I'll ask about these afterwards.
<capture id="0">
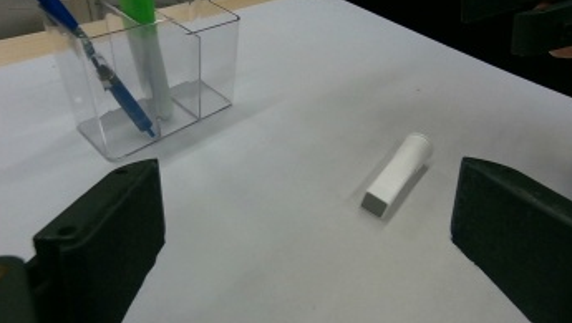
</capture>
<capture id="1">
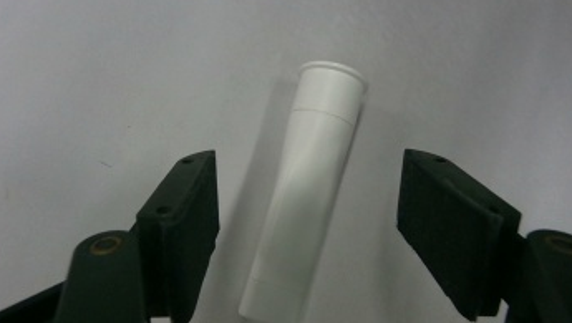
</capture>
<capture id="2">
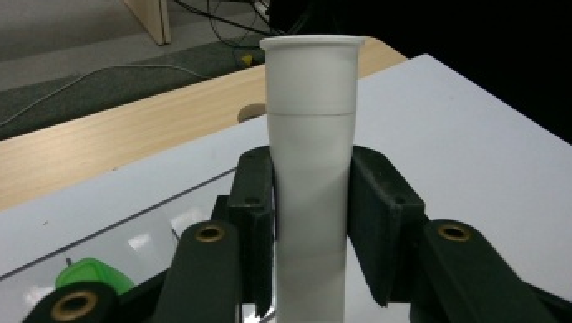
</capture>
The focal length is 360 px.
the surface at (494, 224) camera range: 29 cm
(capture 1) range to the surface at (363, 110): 15 cm
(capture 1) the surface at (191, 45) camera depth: 15 cm
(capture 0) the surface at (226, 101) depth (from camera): 33 cm
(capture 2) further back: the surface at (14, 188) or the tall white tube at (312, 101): the surface at (14, 188)
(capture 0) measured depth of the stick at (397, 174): 28 cm
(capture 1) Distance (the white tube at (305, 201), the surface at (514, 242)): 6 cm
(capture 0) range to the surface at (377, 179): 27 cm
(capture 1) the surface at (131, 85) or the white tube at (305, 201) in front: the white tube at (305, 201)
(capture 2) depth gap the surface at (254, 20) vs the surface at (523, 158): 147 cm
